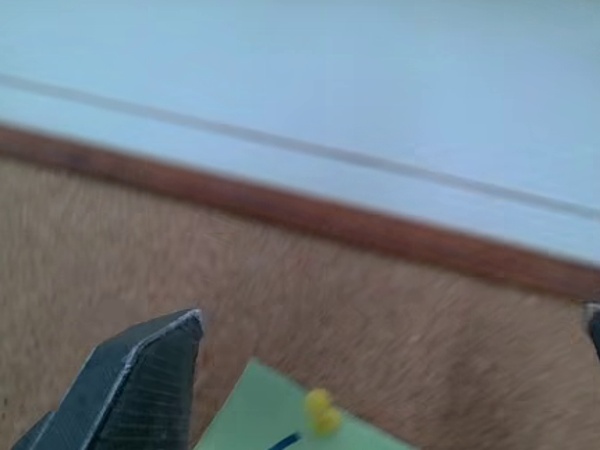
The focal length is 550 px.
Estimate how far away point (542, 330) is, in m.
0.171
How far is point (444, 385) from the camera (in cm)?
15.7
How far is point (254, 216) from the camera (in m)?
0.198
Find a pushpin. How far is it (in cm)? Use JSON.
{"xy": [323, 414], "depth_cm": 14.4}
